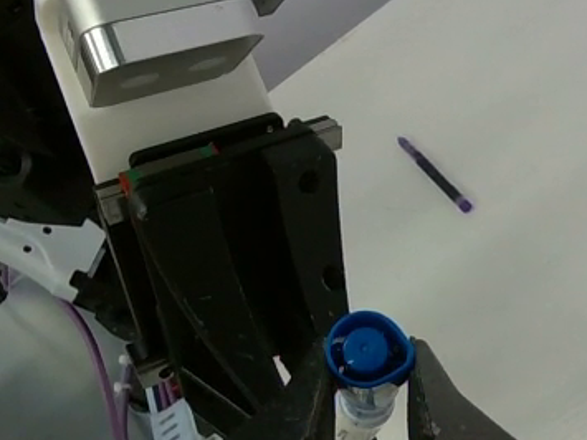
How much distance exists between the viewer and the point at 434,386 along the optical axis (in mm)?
109

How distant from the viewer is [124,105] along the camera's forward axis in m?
0.191

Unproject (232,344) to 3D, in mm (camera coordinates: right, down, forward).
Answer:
(-18, 38, 196)

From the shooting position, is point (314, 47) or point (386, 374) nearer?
point (386, 374)

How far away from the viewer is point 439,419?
9.3cm

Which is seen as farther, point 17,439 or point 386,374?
point 17,439

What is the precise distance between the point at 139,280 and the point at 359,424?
0.315 ft

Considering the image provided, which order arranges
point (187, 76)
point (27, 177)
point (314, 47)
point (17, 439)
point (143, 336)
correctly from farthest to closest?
point (314, 47), point (17, 439), point (27, 177), point (143, 336), point (187, 76)

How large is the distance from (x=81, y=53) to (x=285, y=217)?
72mm

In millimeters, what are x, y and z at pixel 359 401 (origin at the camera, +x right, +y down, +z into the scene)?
(14, 39, 135)

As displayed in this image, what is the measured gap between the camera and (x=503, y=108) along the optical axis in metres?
0.561

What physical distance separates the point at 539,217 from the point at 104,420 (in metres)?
0.439

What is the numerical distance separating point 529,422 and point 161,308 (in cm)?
29.7

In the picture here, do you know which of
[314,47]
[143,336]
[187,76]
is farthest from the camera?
[314,47]

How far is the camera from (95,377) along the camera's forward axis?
0.664 metres

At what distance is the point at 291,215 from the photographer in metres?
0.200

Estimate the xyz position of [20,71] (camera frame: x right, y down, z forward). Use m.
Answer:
(-0.090, -0.049, 0.233)

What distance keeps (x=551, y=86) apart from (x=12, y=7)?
17.78 inches

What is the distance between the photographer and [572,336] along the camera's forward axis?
420 mm

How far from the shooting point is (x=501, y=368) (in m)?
0.437

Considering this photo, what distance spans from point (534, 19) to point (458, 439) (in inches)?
23.40

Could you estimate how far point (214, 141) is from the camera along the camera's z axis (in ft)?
0.673
